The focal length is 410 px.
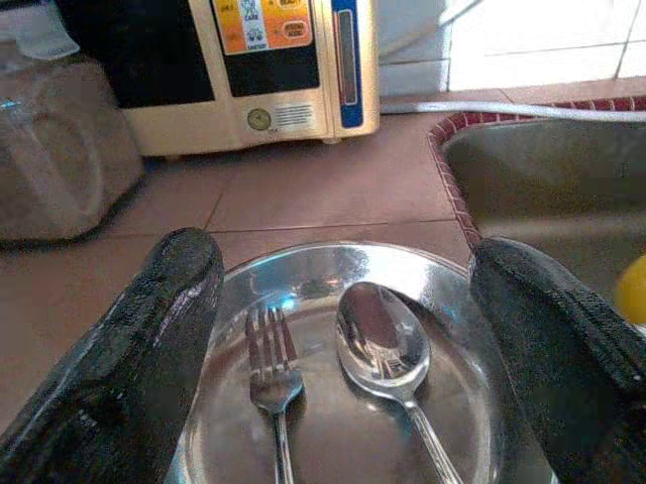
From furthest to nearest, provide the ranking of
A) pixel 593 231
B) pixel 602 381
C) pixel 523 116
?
pixel 593 231 > pixel 523 116 > pixel 602 381

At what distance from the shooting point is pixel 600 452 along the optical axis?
0.200ft

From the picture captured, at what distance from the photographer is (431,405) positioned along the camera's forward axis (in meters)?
0.166

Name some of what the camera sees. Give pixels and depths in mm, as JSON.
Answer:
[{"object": "shiny round steel bowl", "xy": [458, 333], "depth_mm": 180}, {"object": "spoon", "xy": [386, 347], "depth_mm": 177}, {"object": "fork", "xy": [273, 376], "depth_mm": 182}]

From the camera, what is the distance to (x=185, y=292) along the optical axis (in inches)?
2.99

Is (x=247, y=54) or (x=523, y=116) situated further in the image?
(x=523, y=116)

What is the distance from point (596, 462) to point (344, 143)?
34.6cm

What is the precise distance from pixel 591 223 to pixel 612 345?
0.484 m

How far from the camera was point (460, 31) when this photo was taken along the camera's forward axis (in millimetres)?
441

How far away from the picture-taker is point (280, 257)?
209 millimetres

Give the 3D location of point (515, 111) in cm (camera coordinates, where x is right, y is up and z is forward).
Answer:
(19.2, 13.2, 40.8)

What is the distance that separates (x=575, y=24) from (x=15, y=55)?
51.0 centimetres

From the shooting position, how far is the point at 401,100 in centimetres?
46.4

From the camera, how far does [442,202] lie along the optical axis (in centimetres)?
29.3

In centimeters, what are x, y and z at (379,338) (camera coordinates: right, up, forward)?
(2.4, -4.3, 18.0)

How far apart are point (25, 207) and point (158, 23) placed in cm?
15.7

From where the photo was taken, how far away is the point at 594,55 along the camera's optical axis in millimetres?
452

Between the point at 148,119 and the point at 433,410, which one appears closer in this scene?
the point at 433,410
